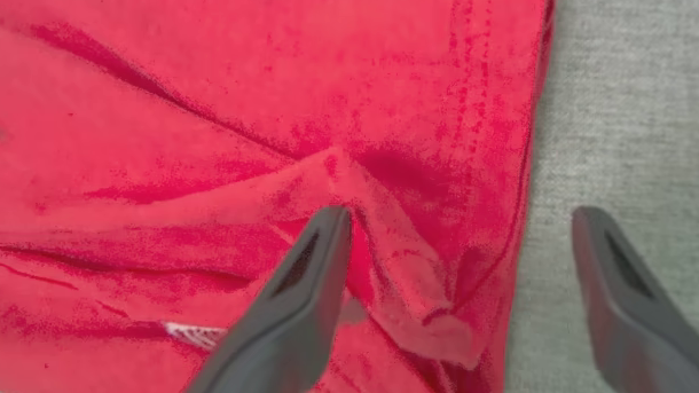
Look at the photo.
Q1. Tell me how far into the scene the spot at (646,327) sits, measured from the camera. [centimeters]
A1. Around 7 centimeters

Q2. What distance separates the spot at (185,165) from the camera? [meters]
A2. Around 0.17 meters

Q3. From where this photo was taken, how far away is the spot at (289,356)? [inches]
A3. Around 3 inches

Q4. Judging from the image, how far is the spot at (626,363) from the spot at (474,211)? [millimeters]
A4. Around 65 millimeters

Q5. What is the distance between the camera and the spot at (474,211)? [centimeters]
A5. Around 14 centimeters

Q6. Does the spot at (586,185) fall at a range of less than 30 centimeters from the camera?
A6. Yes

